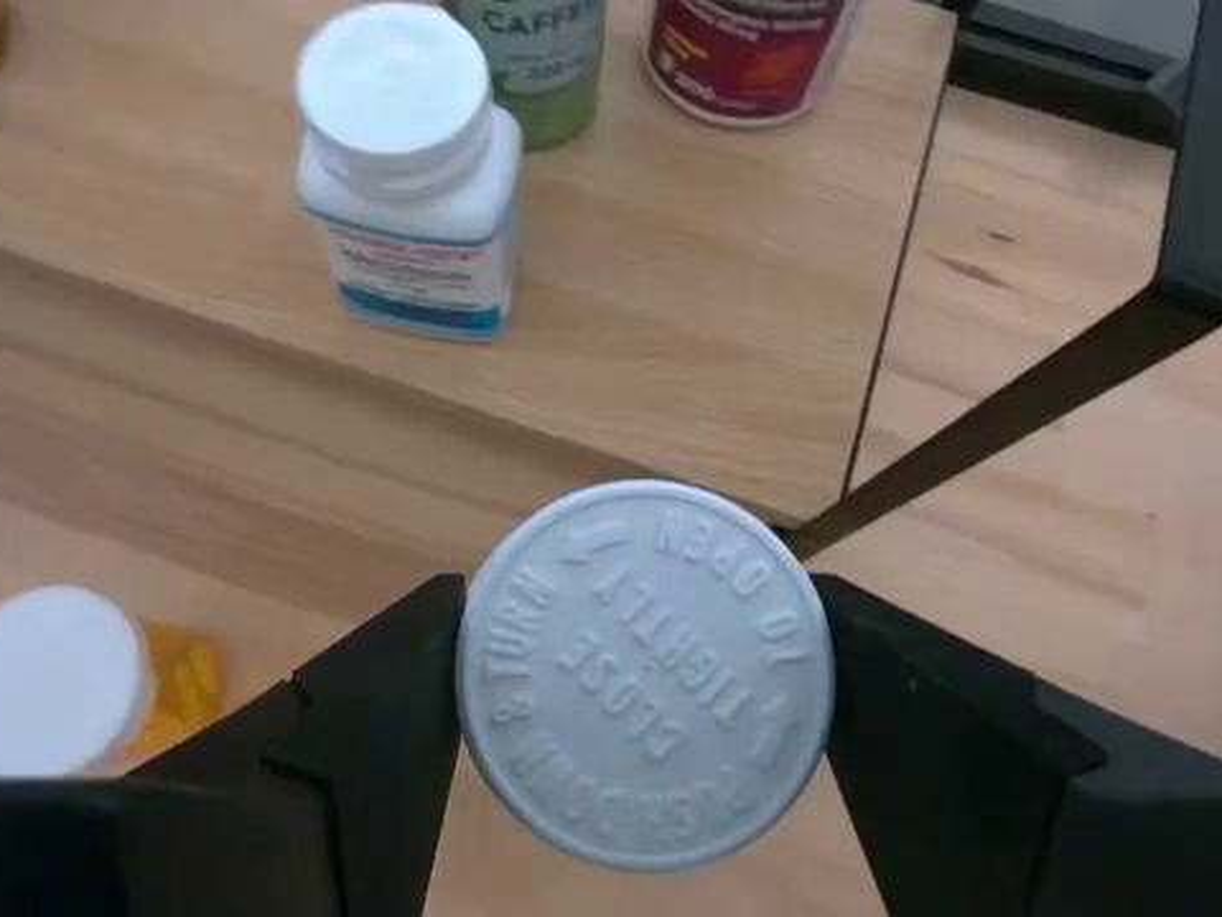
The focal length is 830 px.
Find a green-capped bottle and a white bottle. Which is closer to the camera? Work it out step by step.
Green-capped bottle: pixel (558, 49), depth ~ 22.3 cm
White bottle: pixel (411, 141), depth ~ 16.3 cm
Compare the depths: 16.3 < 22.3
Closer: white bottle
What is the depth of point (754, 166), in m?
0.258
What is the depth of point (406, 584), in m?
0.265
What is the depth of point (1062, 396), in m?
0.124
